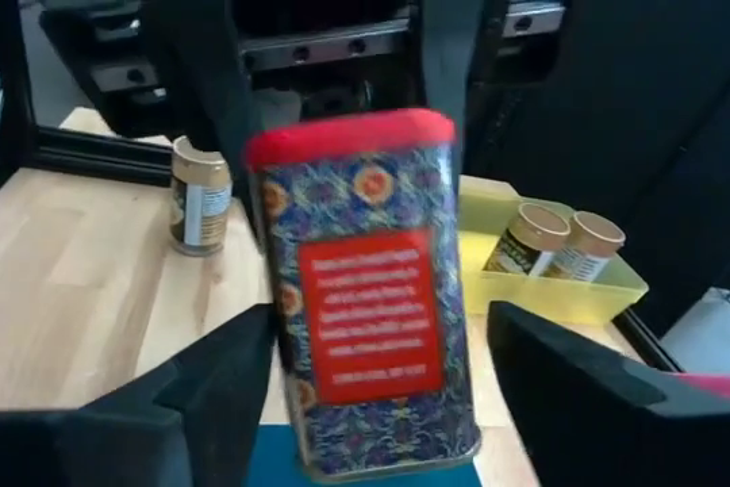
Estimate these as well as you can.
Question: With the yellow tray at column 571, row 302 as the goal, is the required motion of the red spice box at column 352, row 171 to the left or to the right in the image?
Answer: Right.

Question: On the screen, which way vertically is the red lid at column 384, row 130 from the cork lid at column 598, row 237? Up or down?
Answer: Up.

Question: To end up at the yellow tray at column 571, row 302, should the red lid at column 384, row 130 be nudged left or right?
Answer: Right.

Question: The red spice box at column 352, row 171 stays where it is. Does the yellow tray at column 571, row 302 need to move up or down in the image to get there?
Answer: Up.

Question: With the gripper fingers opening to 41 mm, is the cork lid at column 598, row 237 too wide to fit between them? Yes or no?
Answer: Yes.

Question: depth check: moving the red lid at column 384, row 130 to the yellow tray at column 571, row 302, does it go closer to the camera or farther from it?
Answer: Farther.

